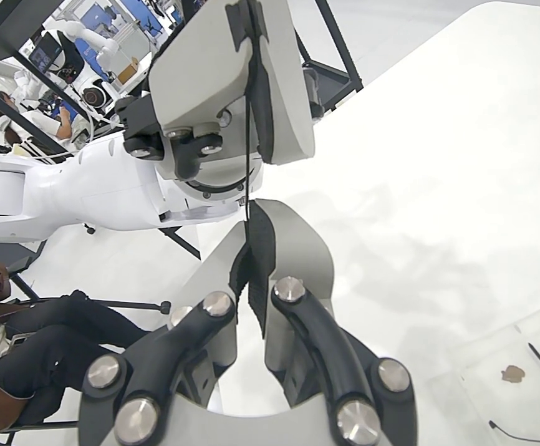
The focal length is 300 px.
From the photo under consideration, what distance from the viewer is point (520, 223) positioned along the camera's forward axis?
25.4cm

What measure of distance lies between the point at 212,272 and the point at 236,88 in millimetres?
55

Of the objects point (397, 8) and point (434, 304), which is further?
point (397, 8)

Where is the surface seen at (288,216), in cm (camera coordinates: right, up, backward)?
(0.6, 0.1, -10.2)

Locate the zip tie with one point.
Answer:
[246, 156]

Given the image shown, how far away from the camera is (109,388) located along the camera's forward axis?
6.6 centimetres

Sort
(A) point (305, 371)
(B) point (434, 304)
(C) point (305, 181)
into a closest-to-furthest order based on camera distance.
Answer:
1. (A) point (305, 371)
2. (B) point (434, 304)
3. (C) point (305, 181)

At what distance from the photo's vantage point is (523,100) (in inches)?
12.21

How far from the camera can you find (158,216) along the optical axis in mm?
307

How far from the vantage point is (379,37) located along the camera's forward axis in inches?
64.22

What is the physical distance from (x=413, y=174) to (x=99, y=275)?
6.155ft

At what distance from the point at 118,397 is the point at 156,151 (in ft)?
0.30

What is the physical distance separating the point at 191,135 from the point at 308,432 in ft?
0.32

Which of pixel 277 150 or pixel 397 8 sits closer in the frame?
pixel 277 150

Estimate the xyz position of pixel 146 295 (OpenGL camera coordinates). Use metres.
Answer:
(-0.577, -0.350, -1.402)

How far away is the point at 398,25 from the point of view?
159.8cm

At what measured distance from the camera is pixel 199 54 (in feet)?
0.24

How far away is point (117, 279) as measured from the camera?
5.334 feet
